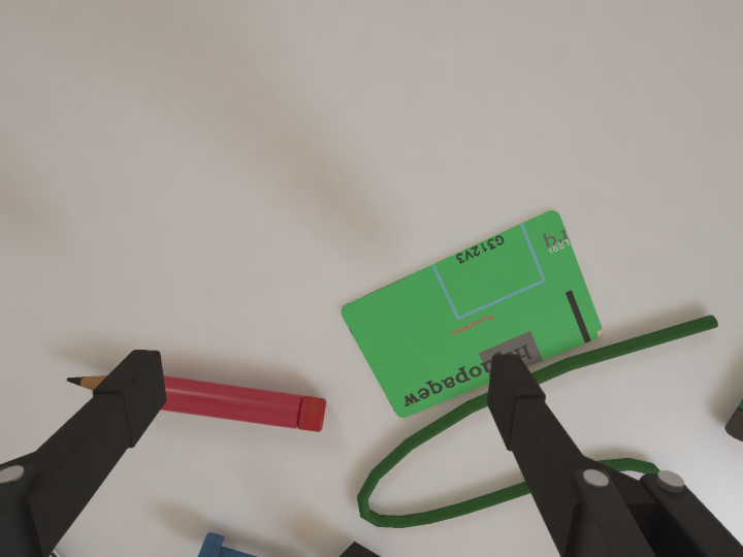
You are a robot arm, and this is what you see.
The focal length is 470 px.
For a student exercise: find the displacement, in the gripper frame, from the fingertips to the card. Right 5.3 centimetres; up 0.8 centimetres; forward 3.1 centimetres.
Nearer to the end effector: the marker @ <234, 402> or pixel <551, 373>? The marker @ <234, 402>.
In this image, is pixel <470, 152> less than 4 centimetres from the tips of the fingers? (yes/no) No.
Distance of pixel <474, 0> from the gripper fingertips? 12.5 centimetres.
